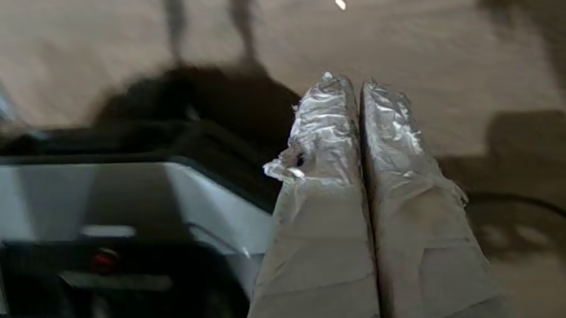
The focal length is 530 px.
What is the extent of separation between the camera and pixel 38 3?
0.71 m

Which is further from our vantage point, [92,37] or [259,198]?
[92,37]

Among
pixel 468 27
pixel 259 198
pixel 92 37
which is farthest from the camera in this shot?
pixel 92 37

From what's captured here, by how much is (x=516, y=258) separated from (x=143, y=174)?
556 millimetres

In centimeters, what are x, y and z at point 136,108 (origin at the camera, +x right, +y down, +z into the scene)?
(-17.9, -6.2, 66.0)

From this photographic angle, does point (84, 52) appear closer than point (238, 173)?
No

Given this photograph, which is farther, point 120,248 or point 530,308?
point 530,308

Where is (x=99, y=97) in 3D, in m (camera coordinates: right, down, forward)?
(-0.260, -0.089, 0.766)

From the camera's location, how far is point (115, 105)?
0.76 m

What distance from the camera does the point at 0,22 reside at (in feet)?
2.42

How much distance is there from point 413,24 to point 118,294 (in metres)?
0.45

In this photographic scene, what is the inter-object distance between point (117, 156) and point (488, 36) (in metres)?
0.43

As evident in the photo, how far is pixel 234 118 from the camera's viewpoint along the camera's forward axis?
73.4 cm

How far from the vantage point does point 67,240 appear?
0.57 metres

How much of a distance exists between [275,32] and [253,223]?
26.6 cm

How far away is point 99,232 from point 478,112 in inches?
18.11

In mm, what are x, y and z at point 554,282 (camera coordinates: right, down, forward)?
(404, 183, 773)

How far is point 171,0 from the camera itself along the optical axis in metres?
0.66

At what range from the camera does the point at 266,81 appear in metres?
0.69

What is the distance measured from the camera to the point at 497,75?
2.026 ft

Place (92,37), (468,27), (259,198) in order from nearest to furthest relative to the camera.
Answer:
(259,198)
(468,27)
(92,37)

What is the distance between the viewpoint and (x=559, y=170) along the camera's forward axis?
0.67 m

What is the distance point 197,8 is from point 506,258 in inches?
21.99
